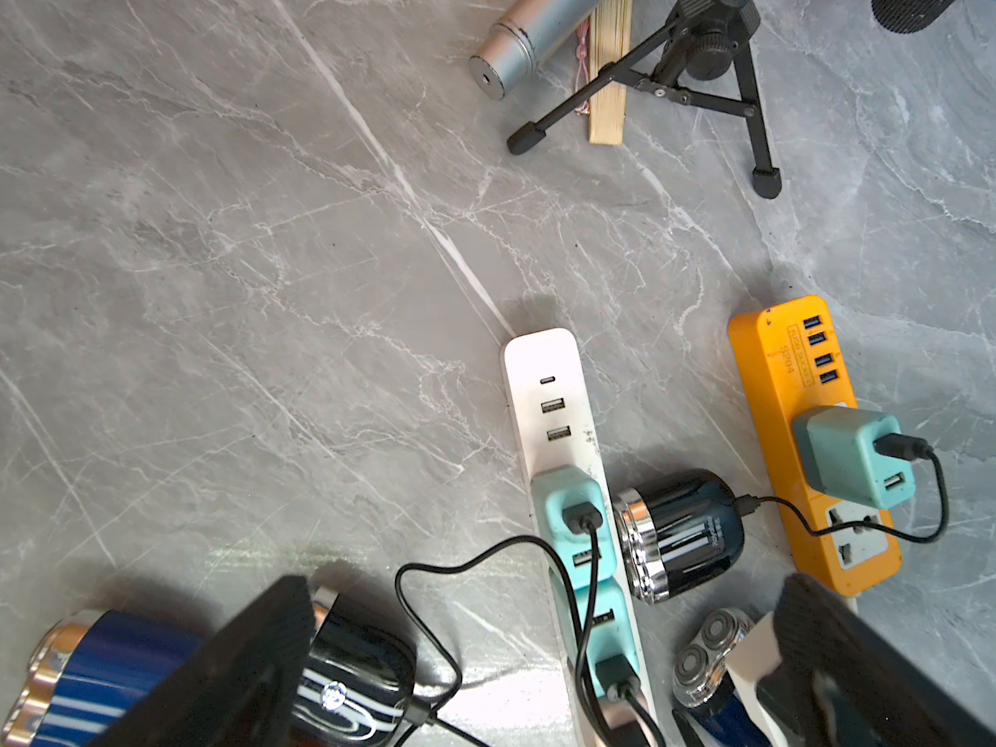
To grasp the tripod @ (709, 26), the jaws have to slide right.
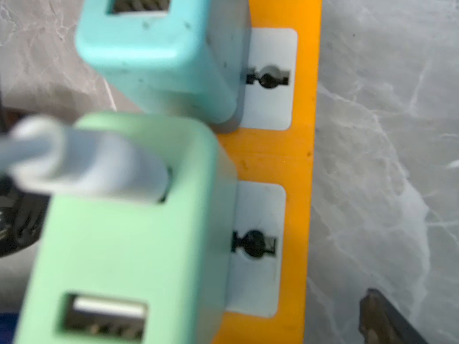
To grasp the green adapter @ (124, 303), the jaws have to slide left.
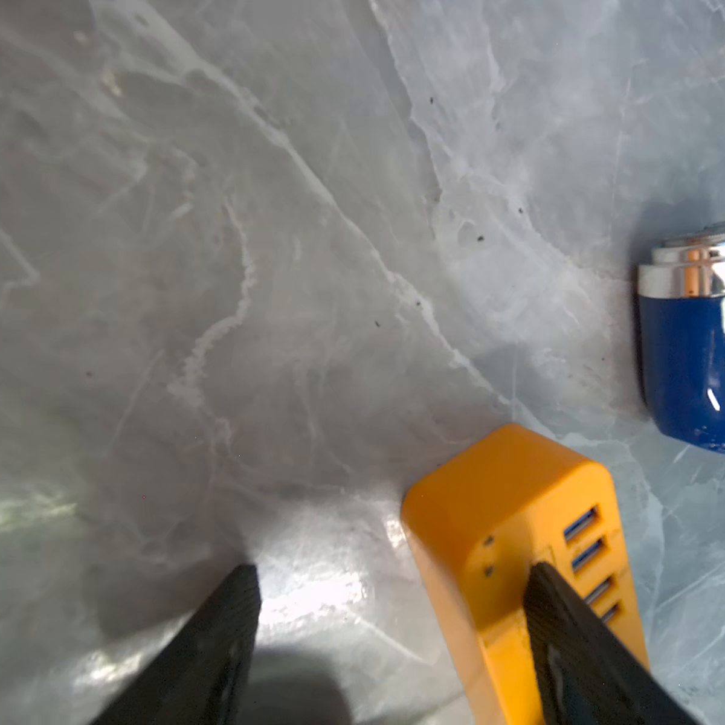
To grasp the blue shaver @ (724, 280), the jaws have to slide right.
